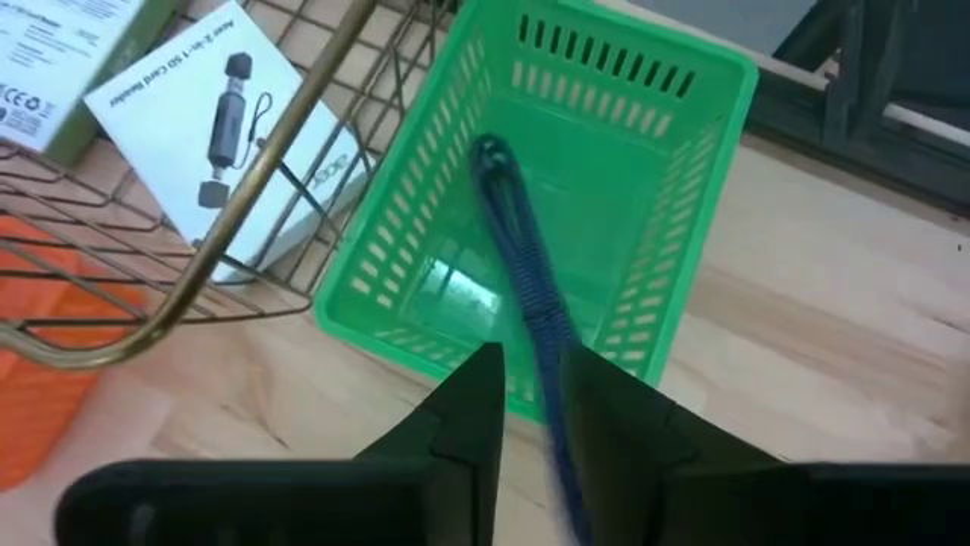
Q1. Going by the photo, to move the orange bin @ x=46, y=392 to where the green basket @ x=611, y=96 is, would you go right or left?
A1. right

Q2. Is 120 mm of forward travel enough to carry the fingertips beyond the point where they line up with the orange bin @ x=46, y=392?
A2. yes

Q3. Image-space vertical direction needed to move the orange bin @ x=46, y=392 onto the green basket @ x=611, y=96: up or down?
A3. up

